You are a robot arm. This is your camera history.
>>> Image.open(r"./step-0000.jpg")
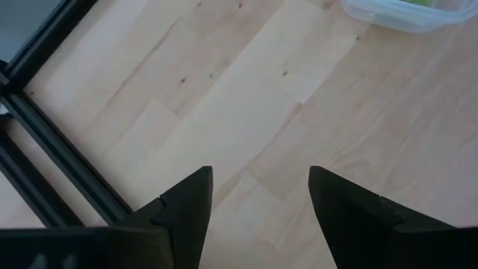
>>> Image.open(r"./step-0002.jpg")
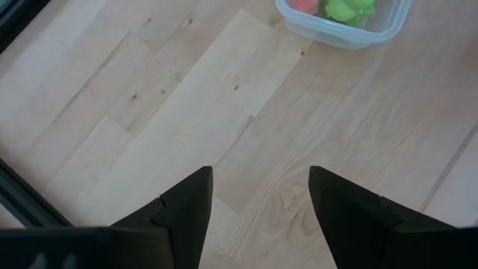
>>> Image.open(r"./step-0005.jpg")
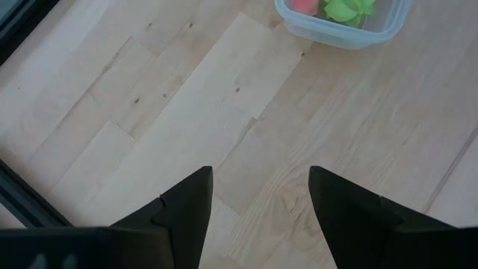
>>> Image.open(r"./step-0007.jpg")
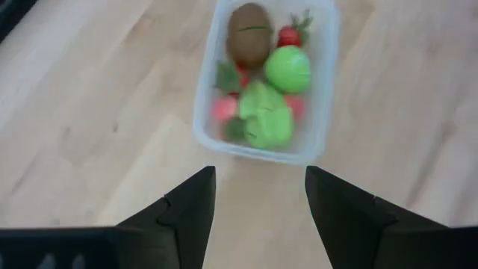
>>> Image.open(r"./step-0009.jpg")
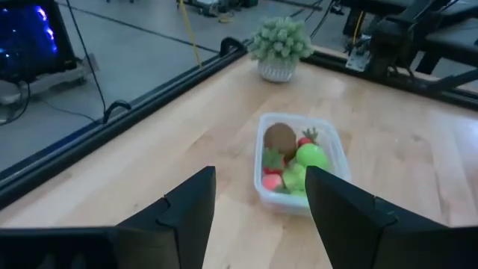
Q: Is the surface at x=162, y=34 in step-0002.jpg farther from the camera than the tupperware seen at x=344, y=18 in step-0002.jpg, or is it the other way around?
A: The more distant is the surface at x=162, y=34 in step-0002.jpg.
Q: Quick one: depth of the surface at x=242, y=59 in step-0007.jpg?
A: The surface at x=242, y=59 in step-0007.jpg sits about 23.9 centimeters away.
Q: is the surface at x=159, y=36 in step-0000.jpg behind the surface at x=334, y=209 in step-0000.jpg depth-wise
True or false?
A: true
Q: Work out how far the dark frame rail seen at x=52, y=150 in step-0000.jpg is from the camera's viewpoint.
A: I'd say 27.9 centimeters.
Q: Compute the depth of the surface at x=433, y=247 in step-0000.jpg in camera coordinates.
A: The surface at x=433, y=247 in step-0000.jpg sits about 4.7 centimeters away.
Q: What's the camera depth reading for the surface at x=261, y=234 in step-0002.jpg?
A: I'd estimate 24.4 centimeters.
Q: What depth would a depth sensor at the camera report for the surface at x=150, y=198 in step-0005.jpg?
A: 25.9 centimeters.
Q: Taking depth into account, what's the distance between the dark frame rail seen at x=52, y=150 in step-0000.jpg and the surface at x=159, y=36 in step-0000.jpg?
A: 18.4 centimeters or so.
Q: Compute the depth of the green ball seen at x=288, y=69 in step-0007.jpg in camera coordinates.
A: Estimated at 23.0 centimeters.
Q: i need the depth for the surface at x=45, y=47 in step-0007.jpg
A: The depth is 27.3 centimeters.
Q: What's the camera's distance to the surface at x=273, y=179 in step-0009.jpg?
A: Around 31.8 centimeters.
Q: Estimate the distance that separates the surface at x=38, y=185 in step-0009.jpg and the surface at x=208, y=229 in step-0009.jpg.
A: Around 33.7 centimeters, point to point.
